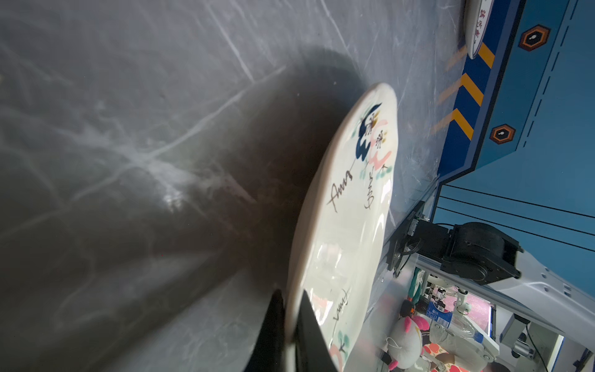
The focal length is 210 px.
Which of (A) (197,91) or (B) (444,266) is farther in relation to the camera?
(B) (444,266)

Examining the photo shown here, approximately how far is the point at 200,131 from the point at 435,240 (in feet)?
1.492

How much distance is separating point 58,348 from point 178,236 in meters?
0.042

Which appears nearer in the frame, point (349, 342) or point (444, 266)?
point (349, 342)

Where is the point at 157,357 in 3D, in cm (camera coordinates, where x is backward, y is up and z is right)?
(-8.7, -6.8, -5.6)

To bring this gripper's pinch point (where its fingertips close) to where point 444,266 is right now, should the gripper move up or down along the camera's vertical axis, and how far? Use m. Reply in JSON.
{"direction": "down", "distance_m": 0.091}

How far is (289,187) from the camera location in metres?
0.124

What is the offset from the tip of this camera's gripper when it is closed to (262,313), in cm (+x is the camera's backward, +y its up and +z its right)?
(-3.8, -2.8, -1.8)

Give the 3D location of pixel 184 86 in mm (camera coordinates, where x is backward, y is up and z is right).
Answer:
(-70, 30, -36)

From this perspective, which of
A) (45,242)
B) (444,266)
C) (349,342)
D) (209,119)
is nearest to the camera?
(45,242)

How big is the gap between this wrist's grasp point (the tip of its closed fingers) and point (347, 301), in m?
0.097

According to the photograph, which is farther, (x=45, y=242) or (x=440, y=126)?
(x=440, y=126)

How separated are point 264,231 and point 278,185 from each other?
0.025m

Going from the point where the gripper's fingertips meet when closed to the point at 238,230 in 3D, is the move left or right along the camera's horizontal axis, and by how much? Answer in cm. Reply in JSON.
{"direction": "left", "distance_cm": 2.6}

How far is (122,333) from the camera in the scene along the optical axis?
0.074 meters

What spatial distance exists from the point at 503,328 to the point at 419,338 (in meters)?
0.401

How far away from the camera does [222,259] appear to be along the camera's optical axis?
9.9 cm

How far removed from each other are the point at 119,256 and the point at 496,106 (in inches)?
29.87

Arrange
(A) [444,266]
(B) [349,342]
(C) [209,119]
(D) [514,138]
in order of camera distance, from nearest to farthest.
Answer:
(C) [209,119] < (B) [349,342] < (A) [444,266] < (D) [514,138]

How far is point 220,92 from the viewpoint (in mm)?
80

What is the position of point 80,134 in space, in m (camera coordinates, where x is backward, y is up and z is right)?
(-0.055, 0.012, -0.056)

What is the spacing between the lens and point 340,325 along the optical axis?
6.31 inches

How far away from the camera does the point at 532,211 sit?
1.717 feet

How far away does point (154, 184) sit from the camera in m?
0.071

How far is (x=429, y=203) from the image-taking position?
0.605m

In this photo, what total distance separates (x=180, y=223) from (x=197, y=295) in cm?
3.5

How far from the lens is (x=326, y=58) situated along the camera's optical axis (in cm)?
12.0
